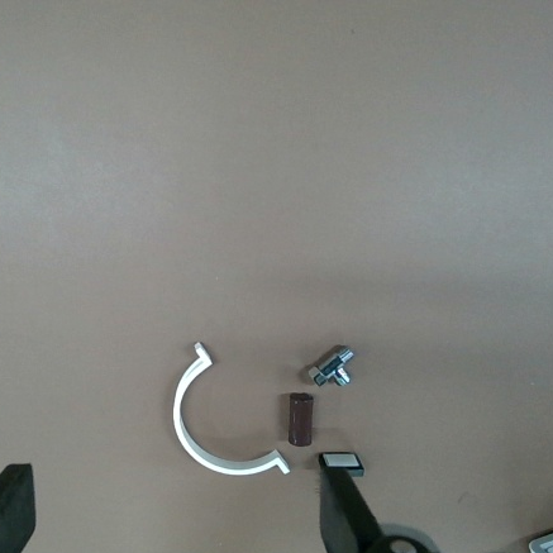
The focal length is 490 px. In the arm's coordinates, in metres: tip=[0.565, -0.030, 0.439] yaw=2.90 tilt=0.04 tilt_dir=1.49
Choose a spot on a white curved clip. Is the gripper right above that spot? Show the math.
White curved clip: pixel (201, 363)
Spot straight below the gripper: (197, 313)
Error right in the image ~ 0.004 m
Error up in the image ~ -0.061 m
Image right, in the arm's axes = (cos(yaw), sin(yaw)) = (cos(2.90), sin(2.90)) = (-0.971, 0.239)
Image up, in the arm's axes = (-sin(yaw), cos(yaw)) = (-0.239, -0.971)
Move = error right * image right + error up * image up = 0.004 * (-0.971, 0.239) + (-0.061) * (-0.239, -0.971) = (0.011, 0.060) m
New position = tip + move = (0.565, -0.030) + (0.011, 0.060) = (0.576, 0.030) m
Distance to move = sqrt(0.011**2 + 0.060**2) = 0.061 m
Lined up (within 0.02 m)? 0.061 >= 0.02, so no
